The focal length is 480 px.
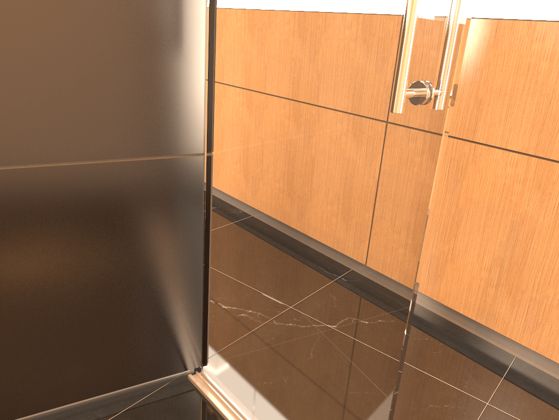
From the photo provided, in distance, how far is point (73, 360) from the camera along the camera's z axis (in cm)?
167

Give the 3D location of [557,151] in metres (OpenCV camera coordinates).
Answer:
(1.10, -0.23, 1.91)

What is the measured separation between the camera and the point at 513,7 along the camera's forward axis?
1.95m

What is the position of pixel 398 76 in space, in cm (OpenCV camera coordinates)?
(22, -25, 91)

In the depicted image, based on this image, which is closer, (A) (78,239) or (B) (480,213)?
(A) (78,239)

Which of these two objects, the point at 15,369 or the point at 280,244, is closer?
the point at 280,244

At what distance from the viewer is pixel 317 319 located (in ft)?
4.37

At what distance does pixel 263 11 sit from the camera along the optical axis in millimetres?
1279

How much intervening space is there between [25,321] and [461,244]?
1.85 m

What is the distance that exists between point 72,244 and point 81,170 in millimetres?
244

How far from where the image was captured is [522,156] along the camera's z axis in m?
2.02

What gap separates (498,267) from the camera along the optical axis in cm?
219

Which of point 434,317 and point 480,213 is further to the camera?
point 434,317

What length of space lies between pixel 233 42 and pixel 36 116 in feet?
1.95

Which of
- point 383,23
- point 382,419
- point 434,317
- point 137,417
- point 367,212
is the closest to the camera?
point 383,23

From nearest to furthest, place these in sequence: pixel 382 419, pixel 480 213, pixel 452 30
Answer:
pixel 452 30 < pixel 382 419 < pixel 480 213

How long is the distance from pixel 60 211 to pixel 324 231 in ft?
2.68

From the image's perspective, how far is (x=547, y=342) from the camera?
81.7 inches

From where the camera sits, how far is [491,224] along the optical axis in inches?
85.8

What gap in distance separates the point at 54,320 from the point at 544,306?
1.92 metres

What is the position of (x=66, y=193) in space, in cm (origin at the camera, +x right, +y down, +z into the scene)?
(-65, -5, 147)

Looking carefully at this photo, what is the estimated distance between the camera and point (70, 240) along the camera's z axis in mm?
1521

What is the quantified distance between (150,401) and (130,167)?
2.98ft
